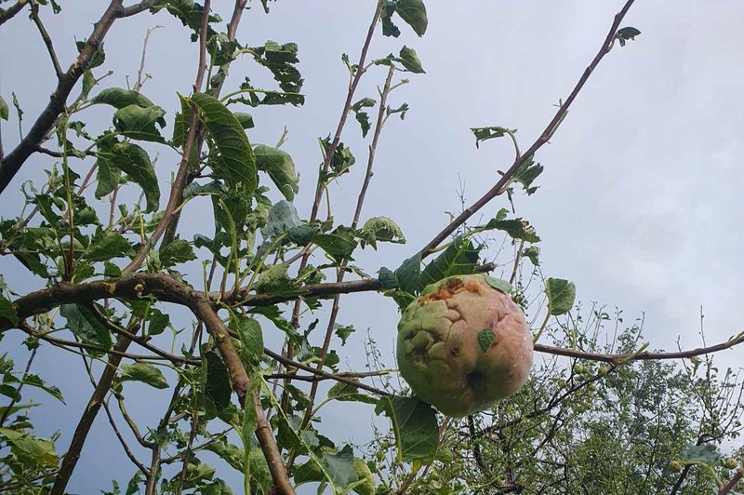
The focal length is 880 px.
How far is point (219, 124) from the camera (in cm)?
54.2
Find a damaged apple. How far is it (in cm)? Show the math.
Position in the image: (464, 345)
Edges: (447, 278), (477, 410)
Size in the image = √((477 − 447)² + (410 − 278)²) = 135 px
Real size ≈ 7.3 cm
Distance = focal length × real size ÷ size in the image = 880 × 7.3 ÷ 135 = 47.6 cm
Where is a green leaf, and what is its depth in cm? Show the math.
Position in the image: (228, 143)
Edges: (204, 93), (250, 192)
Size in the image = √((250 − 204)² + (192 − 93)²) = 109 px
Real size ≈ 6.8 cm
Distance = focal length × real size ÷ size in the image = 880 × 6.8 ÷ 109 = 54.9 cm
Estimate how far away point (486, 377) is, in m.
0.47
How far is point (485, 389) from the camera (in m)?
0.48
